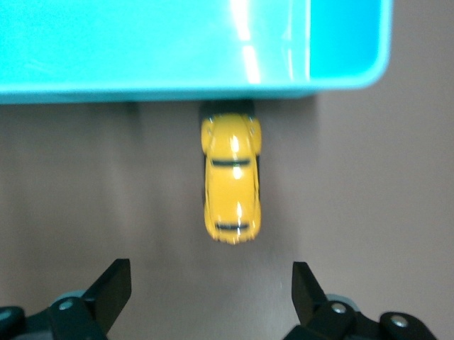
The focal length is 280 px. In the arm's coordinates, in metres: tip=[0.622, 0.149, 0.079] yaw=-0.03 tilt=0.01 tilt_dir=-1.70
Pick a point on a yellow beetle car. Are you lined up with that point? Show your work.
Yellow beetle car: pixel (232, 179)
Going straight down, the gripper lands at: (216, 241)
Offset right in the image ≈ 0.013 m
Offset up in the image ≈ 0.051 m
Image right, in the arm's axes = (cos(yaw), sin(yaw)) = (cos(-0.03), sin(-0.03)) = (1.000, -0.030)
Image up, in the arm's axes = (-sin(yaw), cos(yaw)) = (0.030, 1.000)
Move = offset right * image right + offset up * image up = 0.013 * (1.000, -0.030) + 0.051 * (0.030, 1.000) = (0.015, 0.051) m
Target = tip + move = (0.622, 0.149) + (0.015, 0.051) = (0.637, 0.200) m
Length of the move = sqrt(0.015^2 + 0.051^2) = 0.053 m
Lined up (within 0.02 m)? 0.053 >= 0.02, so no
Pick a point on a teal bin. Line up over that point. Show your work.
Teal bin: pixel (178, 88)
Going straight down, the gripper lands at: (216, 241)
Offset right in the image ≈ -0.013 m
Offset up in the image ≈ 0.108 m
Image right, in the arm's axes = (cos(yaw), sin(yaw)) = (cos(-0.03), sin(-0.03)) = (1.000, -0.030)
Image up, in the arm's axes = (-sin(yaw), cos(yaw)) = (0.030, 1.000)
Move = offset right * image right + offset up * image up = -0.013 * (1.000, -0.030) + 0.108 * (0.030, 1.000) = (-0.010, 0.108) m
Target = tip + move = (0.622, 0.149) + (-0.010, 0.108) = (0.612, 0.257) m
Length of the move = sqrt((-0.010)^2 + 0.108^2) = 0.108 m
Lined up to begin with (within 0.02 m)? 0.108 >= 0.02, so no
